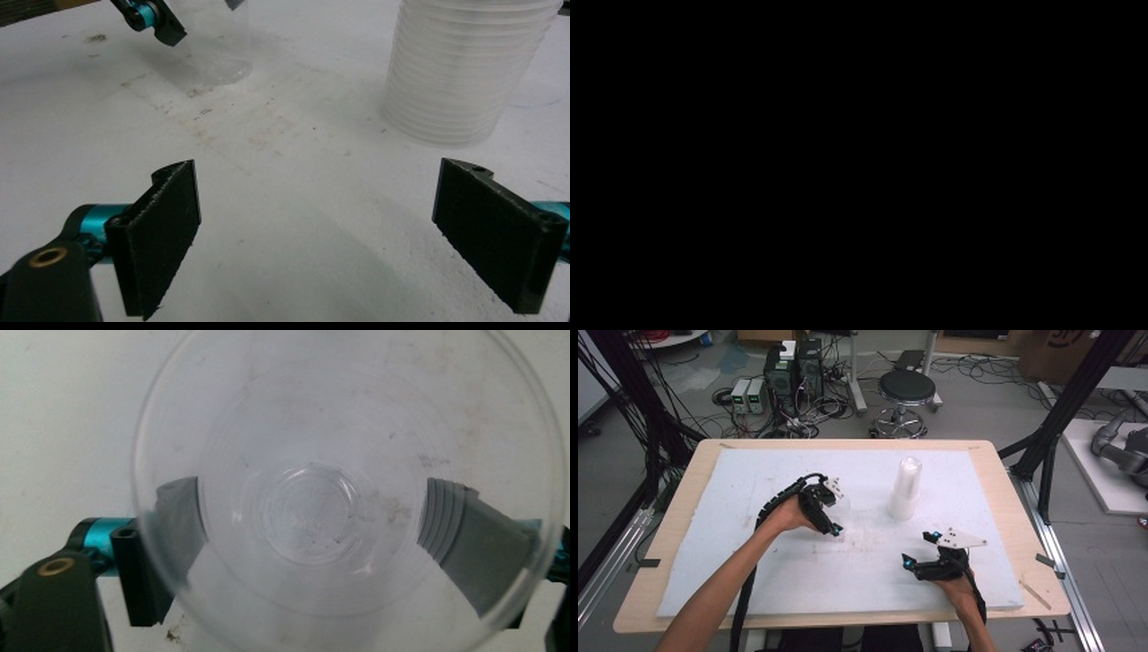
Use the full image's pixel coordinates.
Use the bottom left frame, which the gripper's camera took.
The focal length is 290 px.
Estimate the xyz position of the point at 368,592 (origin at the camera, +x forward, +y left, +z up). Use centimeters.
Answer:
(13.2, -3.8, -4.6)

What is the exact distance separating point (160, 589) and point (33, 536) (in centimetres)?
11.1

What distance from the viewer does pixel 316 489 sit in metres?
0.142

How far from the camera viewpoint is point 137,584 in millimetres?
71

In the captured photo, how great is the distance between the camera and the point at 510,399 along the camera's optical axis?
5.84 inches

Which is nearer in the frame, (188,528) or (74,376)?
(188,528)

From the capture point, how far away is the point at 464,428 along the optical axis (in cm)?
14.6

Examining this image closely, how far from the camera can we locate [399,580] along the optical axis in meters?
0.133

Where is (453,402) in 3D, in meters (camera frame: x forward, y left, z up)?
(0.149, -0.086, 0.045)

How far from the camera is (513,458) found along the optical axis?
142mm

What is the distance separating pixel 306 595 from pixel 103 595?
8.6 centimetres

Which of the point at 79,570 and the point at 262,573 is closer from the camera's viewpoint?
the point at 79,570

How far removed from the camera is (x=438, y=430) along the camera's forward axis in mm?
146

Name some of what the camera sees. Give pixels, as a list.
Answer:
- single clear cup [345,484]

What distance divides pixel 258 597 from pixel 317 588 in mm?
27

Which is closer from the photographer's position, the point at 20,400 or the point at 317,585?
the point at 317,585

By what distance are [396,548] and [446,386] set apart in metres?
0.089

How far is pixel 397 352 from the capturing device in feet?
0.510
